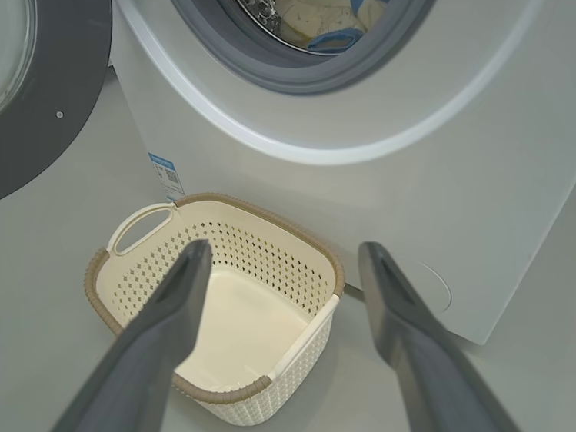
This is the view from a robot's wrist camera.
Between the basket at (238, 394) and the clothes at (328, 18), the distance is 41.9 cm.
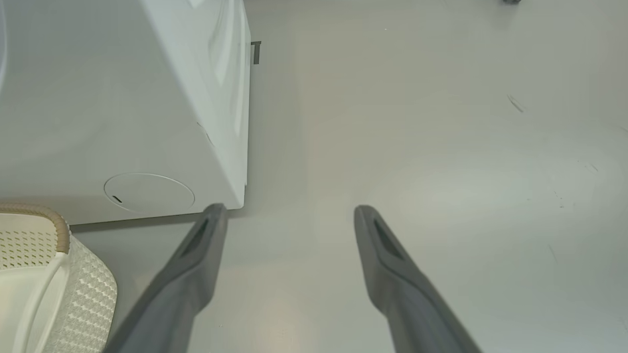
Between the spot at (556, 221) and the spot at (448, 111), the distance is 21.0 cm.
